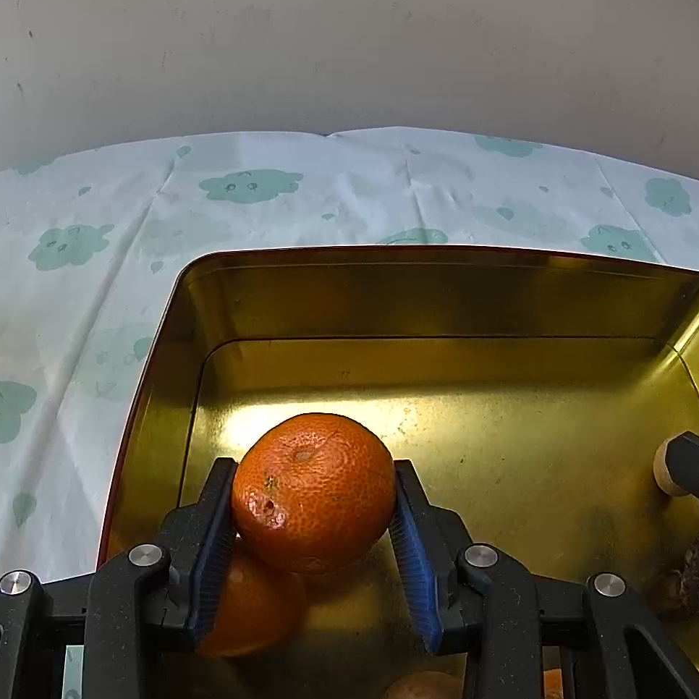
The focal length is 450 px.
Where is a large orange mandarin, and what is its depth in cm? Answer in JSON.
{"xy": [315, 483], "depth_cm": 9.4}
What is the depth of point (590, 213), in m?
0.25
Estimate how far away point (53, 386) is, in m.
0.18
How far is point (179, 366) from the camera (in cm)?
14.7
